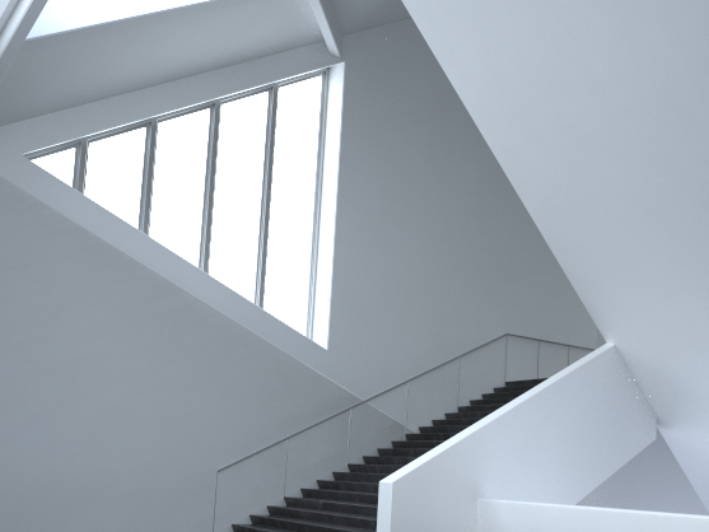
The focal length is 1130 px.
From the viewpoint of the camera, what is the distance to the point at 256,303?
71.6ft

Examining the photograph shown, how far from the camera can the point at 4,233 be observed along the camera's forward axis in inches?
716

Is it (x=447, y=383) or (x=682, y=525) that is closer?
(x=682, y=525)

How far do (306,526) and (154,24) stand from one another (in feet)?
27.4

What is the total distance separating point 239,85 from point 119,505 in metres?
7.94

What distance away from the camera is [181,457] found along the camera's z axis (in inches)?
778

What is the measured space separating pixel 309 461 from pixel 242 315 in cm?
314

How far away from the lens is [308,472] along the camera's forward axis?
2151 centimetres

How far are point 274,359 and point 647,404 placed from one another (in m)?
6.92

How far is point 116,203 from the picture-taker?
2019 centimetres

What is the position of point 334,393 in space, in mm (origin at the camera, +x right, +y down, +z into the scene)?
(-396, 2508, 22105)

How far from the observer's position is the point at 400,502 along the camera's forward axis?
555 inches

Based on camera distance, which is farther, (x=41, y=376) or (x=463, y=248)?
(x=463, y=248)

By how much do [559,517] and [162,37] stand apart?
10369mm

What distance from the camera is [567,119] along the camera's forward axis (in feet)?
46.3

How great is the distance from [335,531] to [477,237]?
32.6 feet

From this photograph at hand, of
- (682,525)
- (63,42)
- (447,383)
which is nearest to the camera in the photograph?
(682,525)

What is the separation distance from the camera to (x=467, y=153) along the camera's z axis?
25.3m

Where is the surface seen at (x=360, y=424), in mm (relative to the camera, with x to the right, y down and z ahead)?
(127, 3166, 22466)

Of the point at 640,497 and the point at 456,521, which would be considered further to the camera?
the point at 640,497

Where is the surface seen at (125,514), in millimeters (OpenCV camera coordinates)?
(-3811, 4155, 18961)

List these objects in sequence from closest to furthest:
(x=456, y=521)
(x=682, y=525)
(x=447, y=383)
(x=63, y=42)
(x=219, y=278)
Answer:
(x=682, y=525)
(x=456, y=521)
(x=63, y=42)
(x=219, y=278)
(x=447, y=383)

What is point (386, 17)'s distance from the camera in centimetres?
2369
